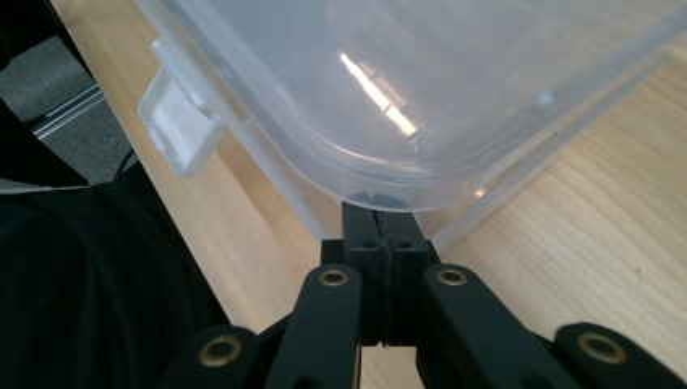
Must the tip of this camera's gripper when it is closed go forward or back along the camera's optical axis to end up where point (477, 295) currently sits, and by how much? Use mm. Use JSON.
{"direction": "back", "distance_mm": 49}

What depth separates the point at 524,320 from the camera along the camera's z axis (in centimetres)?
20.9

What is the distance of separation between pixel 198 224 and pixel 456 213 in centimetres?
18.8

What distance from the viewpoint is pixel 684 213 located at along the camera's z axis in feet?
0.712

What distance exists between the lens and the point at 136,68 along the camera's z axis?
1.108 ft

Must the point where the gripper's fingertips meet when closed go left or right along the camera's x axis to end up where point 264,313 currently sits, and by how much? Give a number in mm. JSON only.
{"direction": "left", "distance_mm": 60}

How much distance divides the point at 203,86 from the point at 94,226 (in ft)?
0.664

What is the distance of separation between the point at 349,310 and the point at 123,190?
37.4 centimetres

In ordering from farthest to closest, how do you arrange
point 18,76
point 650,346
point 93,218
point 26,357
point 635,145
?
point 18,76 > point 93,218 > point 635,145 > point 26,357 > point 650,346

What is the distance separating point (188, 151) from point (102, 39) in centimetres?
25.7

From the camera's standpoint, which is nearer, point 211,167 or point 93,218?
point 211,167

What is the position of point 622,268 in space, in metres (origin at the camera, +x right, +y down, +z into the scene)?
(0.169, 0.044, 0.211)

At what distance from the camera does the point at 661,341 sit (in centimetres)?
19.4

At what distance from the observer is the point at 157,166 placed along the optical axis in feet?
0.954

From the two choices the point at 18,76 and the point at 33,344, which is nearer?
the point at 33,344

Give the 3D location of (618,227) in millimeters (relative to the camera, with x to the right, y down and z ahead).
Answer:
(173, 21, 219)

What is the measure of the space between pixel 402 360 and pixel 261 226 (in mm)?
131

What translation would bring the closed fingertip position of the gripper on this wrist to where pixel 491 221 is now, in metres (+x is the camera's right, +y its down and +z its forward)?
(0.090, 0.011, 0.120)

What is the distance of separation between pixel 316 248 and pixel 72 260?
194 mm

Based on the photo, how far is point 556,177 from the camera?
23.7 centimetres

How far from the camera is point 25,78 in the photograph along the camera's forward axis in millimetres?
1331

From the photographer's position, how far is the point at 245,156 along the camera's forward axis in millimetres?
282

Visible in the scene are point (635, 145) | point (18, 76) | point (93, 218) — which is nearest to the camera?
point (635, 145)

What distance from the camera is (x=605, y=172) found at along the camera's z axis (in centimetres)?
23.3

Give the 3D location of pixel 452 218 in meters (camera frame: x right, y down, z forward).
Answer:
(0.074, 0.016, 0.238)

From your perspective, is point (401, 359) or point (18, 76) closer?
point (401, 359)

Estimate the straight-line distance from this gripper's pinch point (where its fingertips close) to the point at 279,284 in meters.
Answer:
0.148
